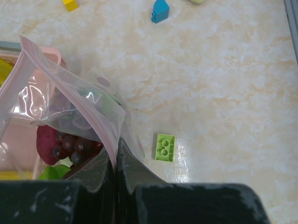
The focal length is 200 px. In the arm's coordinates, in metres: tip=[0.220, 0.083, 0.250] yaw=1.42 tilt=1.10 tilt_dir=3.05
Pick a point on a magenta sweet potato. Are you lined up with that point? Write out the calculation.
Magenta sweet potato: at (46, 142)
Spot straight below the gripper: (116, 141)
Gap right in the picture ≈ -0.108 m
Gap up in the picture ≈ 0.009 m
Picture right, in the arm's axes = (cos(yaw), sin(yaw)) = (cos(1.42), sin(1.42)) = (0.150, 0.989)
Picture up, in the arm's axes = (-sin(yaw), cos(yaw)) = (-0.989, 0.150)
Move = gap right × picture right + gap up × picture up = -0.108 × (0.150, 0.989) + 0.009 × (-0.989, 0.150) = (-0.025, -0.105) m
New position = tip + move = (0.220, 0.083) + (-0.025, -0.105) = (0.195, -0.022) m
Length of the move = √((-0.025)² + (-0.105)²) = 0.108 m
Lined up (within 0.02 m)? 0.108 ≥ 0.02, so no
